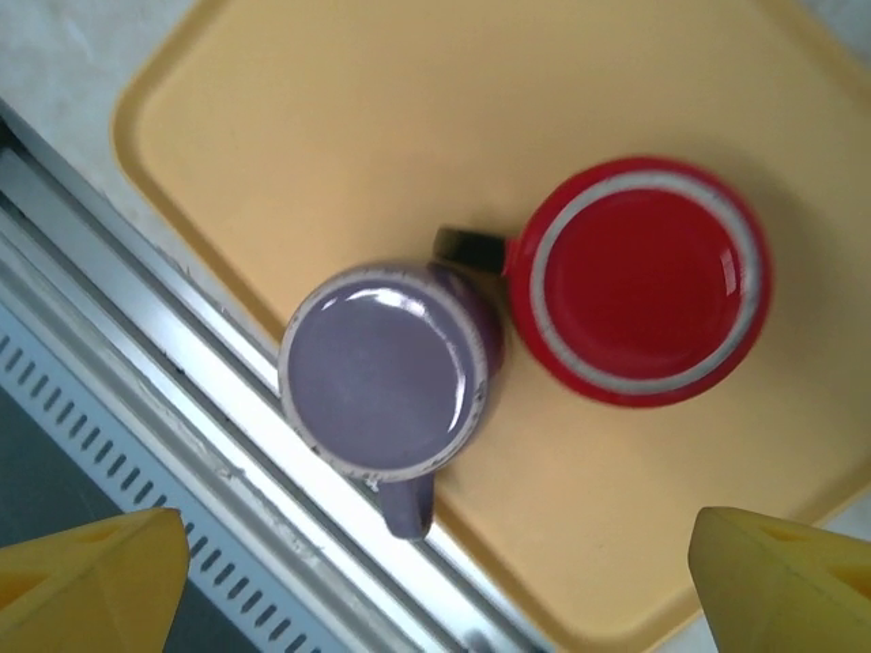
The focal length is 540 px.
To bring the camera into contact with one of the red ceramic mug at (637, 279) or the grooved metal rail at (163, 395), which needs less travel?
the red ceramic mug
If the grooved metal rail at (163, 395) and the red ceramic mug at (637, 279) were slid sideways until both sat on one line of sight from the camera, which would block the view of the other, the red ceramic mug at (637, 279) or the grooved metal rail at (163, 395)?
the red ceramic mug
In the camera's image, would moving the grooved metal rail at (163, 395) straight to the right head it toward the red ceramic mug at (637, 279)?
yes
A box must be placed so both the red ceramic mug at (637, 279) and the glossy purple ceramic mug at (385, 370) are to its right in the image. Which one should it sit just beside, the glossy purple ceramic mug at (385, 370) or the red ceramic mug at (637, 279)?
the glossy purple ceramic mug
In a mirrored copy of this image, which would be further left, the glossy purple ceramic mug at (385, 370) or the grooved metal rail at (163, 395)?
the glossy purple ceramic mug
